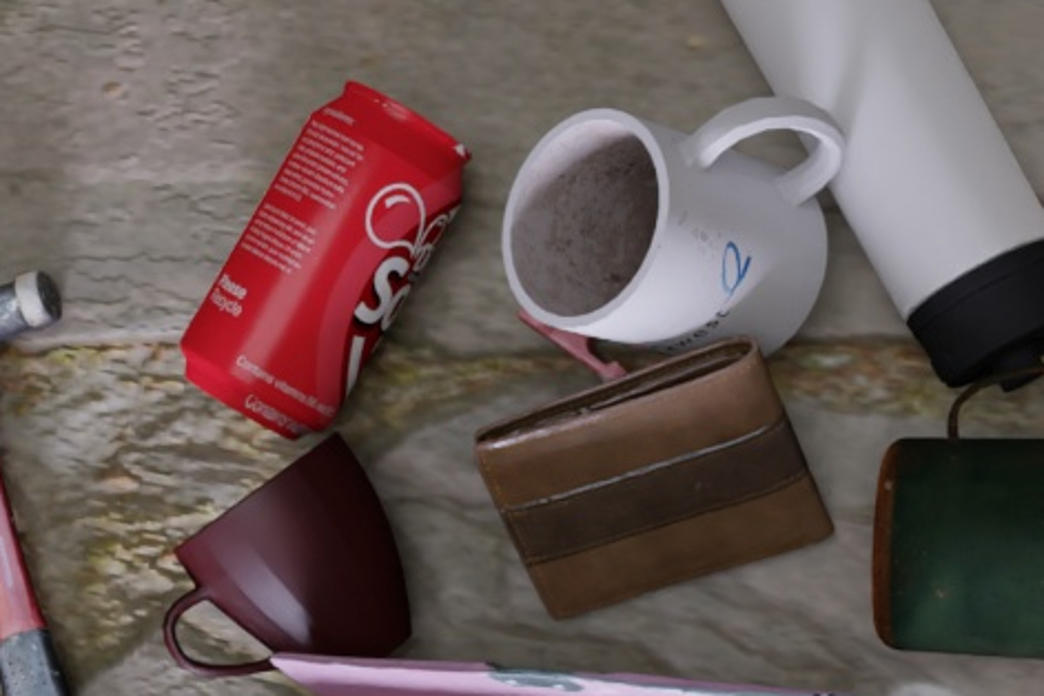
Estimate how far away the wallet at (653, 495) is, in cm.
81.3
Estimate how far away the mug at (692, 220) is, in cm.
78.3
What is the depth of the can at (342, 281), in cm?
86.9
